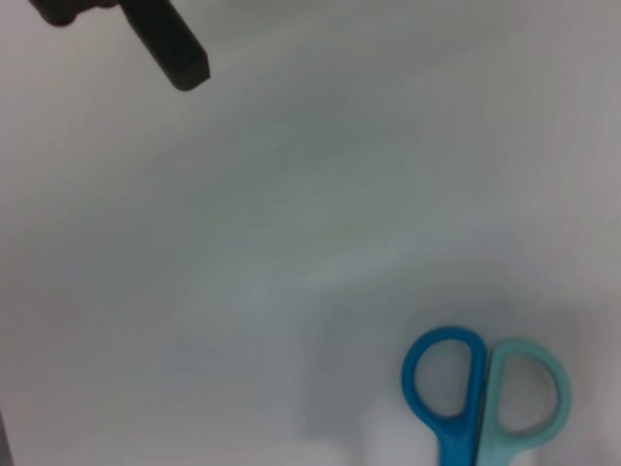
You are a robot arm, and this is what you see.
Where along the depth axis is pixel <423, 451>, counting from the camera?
196 mm.
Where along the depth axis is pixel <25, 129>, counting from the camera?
237 mm.
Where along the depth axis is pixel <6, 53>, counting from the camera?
242 mm.
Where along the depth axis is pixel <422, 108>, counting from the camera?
210 mm.
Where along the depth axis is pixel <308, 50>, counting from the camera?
220 mm.
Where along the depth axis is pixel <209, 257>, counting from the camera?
217 mm.
